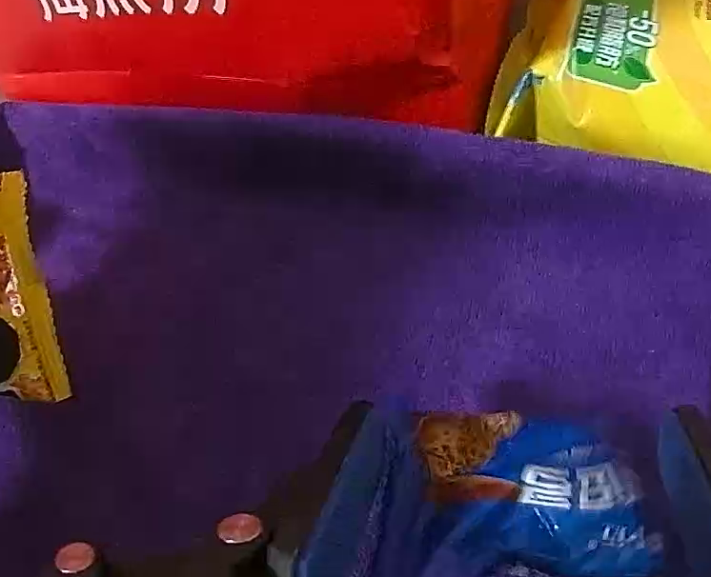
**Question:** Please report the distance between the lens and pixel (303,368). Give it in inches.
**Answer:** Depth: 6.8 inches.

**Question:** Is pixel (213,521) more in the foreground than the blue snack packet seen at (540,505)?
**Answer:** No

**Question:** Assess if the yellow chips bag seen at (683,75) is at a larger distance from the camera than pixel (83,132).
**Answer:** No

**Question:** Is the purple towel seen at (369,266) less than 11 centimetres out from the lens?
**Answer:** No

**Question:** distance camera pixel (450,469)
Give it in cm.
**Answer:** About 13.6 centimetres from the camera.

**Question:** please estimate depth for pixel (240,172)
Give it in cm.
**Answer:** Roughly 19.7 centimetres.

